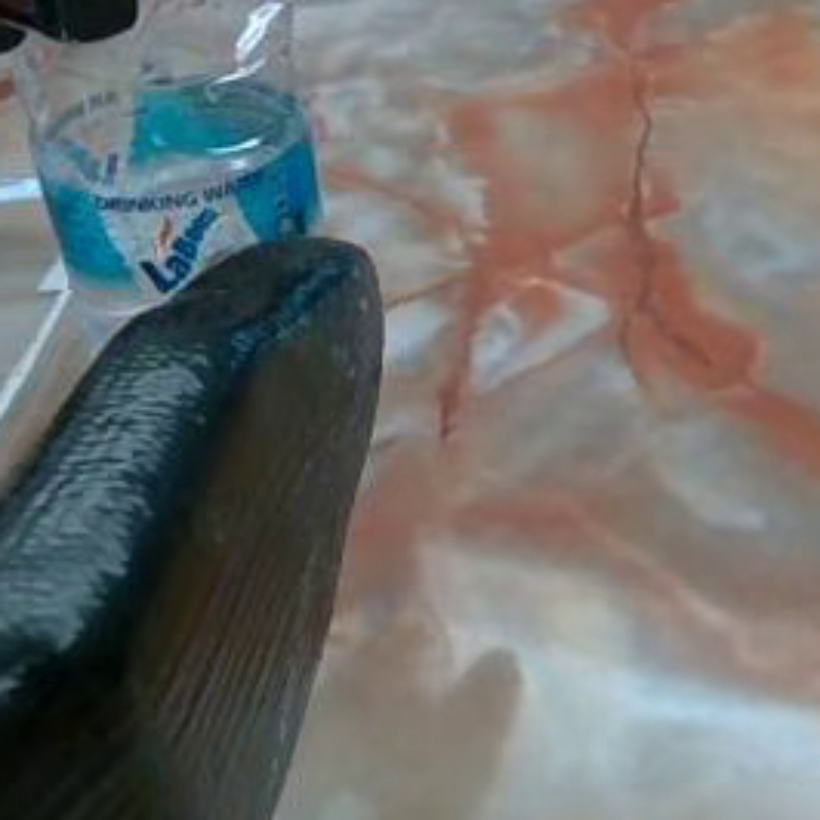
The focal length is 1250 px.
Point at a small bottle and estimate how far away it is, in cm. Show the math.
Location: (174, 109)
Edge pixels: (31, 157), (300, 90)
Span in the image = sqrt((300 - 31)**2 + (157 - 90)**2) = 277 px
Physical span ~ 5.0 cm
Depth = focal length * physical span / span in the image = 1250 * 5.0 / 277 = 22.6 cm
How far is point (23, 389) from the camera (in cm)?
29.0
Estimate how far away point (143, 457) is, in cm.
6.4
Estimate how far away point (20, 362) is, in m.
0.30
